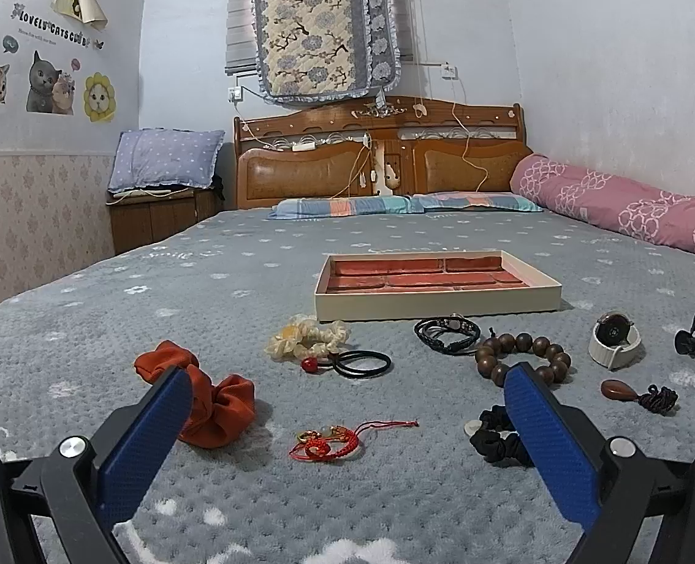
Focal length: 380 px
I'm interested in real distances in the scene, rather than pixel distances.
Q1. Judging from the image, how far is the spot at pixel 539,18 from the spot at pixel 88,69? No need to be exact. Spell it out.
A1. two hundred fifty-six centimetres

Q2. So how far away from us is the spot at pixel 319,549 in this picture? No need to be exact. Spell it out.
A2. fifteen centimetres

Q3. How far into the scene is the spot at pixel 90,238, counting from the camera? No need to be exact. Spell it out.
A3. one hundred seventy centimetres

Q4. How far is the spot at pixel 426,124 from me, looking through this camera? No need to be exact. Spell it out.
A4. two hundred eight centimetres

